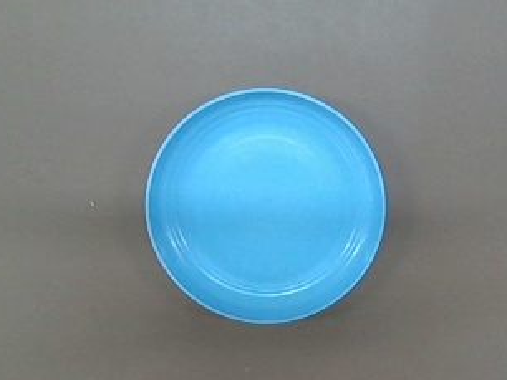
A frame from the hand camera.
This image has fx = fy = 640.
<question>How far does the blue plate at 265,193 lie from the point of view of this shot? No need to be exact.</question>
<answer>Roughly 0.55 meters.</answer>
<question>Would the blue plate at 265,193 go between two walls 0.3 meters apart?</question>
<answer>Yep.</answer>
